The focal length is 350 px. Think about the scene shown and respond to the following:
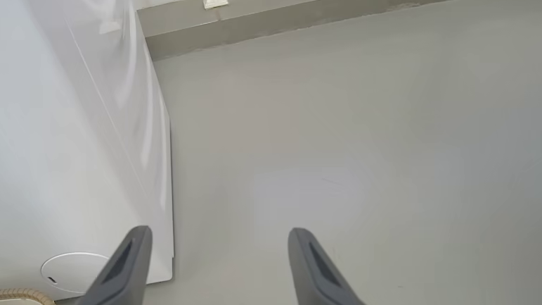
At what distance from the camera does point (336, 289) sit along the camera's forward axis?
8.3 cm

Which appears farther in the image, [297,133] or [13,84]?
[297,133]

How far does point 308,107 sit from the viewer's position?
0.743m

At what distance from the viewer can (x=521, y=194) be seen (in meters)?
0.554

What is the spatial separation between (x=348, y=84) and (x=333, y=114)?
0.108 m

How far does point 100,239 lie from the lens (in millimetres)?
357

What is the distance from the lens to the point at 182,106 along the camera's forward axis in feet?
2.568

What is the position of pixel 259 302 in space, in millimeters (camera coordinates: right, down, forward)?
(-16, 194, 445)

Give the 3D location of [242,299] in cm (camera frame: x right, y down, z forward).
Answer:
(-3.7, 19.2, 44.8)

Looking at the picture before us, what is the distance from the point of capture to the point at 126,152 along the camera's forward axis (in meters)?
0.345

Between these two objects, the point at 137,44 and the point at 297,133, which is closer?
the point at 137,44

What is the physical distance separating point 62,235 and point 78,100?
0.582 feet

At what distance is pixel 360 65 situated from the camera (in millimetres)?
845

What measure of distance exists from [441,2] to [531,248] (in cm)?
76.1

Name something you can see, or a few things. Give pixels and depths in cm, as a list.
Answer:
- washing machine [26,103]: 23.6 cm

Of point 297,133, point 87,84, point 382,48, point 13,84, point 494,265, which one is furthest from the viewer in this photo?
point 382,48

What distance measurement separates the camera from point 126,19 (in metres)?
0.472

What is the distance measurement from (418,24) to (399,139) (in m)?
0.446
